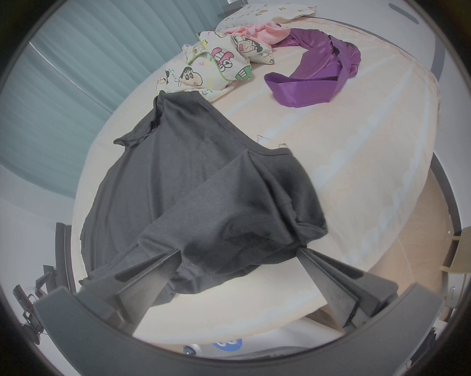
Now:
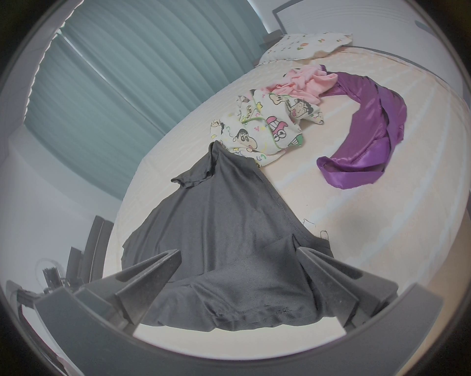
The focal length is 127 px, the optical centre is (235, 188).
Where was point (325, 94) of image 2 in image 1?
[277, 45]
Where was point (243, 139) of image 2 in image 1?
[187, 77]
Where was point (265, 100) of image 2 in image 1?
[210, 36]
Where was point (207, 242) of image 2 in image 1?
[153, 191]
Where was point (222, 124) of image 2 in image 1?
[167, 73]
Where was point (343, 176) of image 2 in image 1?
[295, 87]
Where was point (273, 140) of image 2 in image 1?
[219, 71]
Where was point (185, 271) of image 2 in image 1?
[135, 235]
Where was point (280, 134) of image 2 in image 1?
[226, 63]
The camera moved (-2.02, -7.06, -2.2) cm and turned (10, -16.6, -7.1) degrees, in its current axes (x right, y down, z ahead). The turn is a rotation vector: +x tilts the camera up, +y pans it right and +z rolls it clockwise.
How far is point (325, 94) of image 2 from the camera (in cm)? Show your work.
Same point in image 1: (277, 45)
Lens distortion: too large to triangulate
Depth by eye ≈ 24.8 cm
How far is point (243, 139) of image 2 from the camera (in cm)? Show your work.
Same point in image 1: (187, 77)
Lens distortion: too large to triangulate
Depth by eye ≈ 23.9 cm
